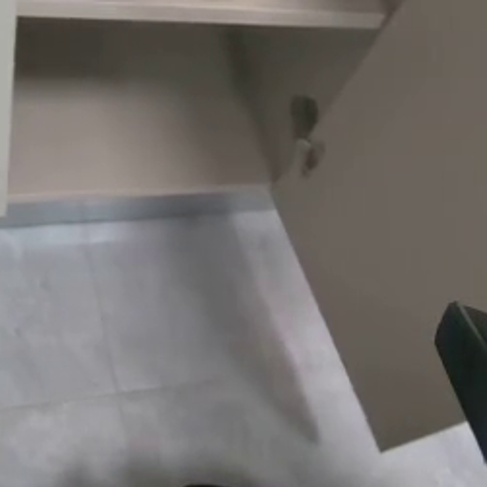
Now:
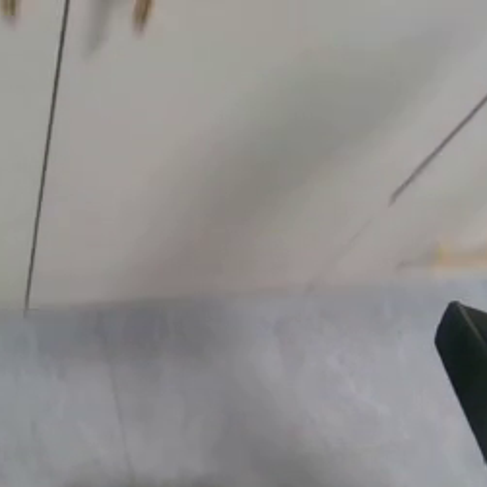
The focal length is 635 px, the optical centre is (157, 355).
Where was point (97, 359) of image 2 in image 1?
[82, 276]
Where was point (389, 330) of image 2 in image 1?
hidden
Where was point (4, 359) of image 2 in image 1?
out of view
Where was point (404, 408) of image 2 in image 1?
hidden
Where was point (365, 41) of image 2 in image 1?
out of view
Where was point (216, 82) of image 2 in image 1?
out of view
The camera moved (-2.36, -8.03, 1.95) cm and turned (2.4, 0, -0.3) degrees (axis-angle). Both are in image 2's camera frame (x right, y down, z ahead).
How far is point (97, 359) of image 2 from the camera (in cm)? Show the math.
Match in image 1: (82, 276)
Lens distortion: small
Without the rotation = (82, 276) rotated by (-2.4, 0, 0.3) degrees = (83, 302)
Shift in y = 302 − 359 = -57 px
Pixels from centre = 302 − 355 = -53 px
Depth = (focal length × move down − pixels from centre × move ahead) / shift = (635 × (-8.03) − (-53) × 1.95) / (-57) = (-5099.05 − (-103.35)) / (-57) = -4995.7 / (-57) = 87.6 cm
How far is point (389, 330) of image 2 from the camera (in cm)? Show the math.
Match in image 1: hidden, so can't triangulate
Depth by eye ≈ 104.7 cm
